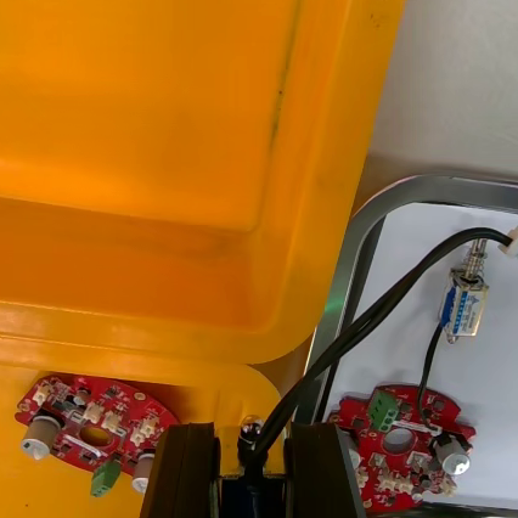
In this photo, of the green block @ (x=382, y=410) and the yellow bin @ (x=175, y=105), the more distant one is the green block.
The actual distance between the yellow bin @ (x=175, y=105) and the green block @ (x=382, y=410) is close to 0.19 metres.
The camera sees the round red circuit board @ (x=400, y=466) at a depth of 0.28 metres.
